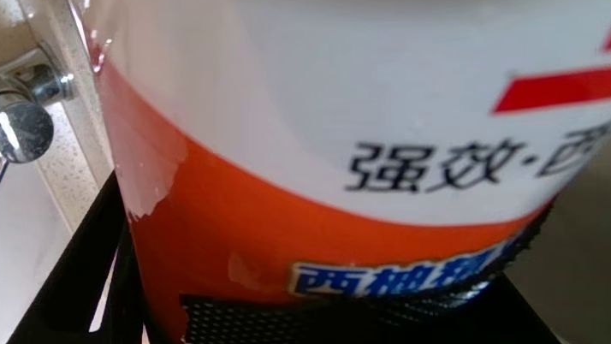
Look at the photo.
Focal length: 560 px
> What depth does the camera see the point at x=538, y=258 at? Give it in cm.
46.7 centimetres.
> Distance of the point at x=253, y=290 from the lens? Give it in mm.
71 millimetres.
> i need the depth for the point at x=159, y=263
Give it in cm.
7.6 centimetres.
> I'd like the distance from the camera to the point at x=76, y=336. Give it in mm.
79 millimetres.
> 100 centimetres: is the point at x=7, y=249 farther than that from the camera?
No.
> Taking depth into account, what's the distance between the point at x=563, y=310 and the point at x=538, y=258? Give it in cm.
4.6 centimetres.
